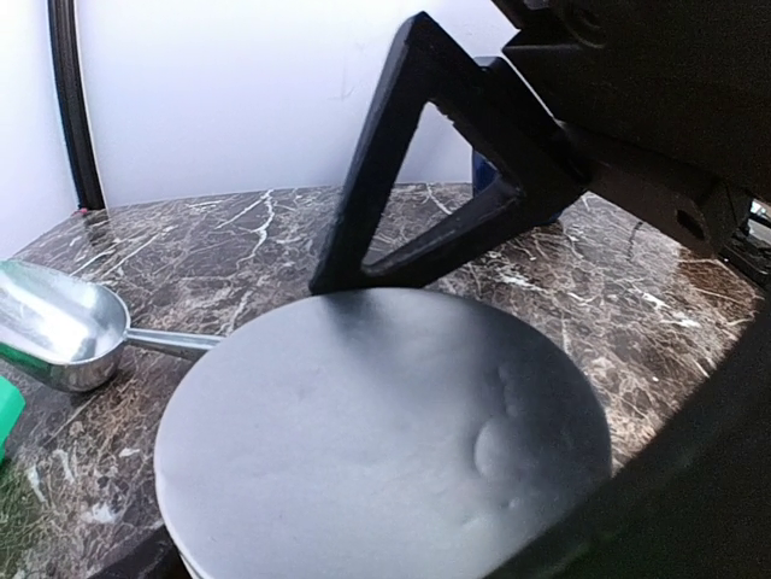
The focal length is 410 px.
claw alignment to the lid at column 374, row 433: 0.1 inches to the left and 1.6 inches up.
left/right shift for the silver metal scoop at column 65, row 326: 6.3 inches to the left.
fingertip advance needed to reach the silver metal scoop: 3.2 inches.
the silver metal scoop vertical misalignment, end effector frame: 0.1 inches up.
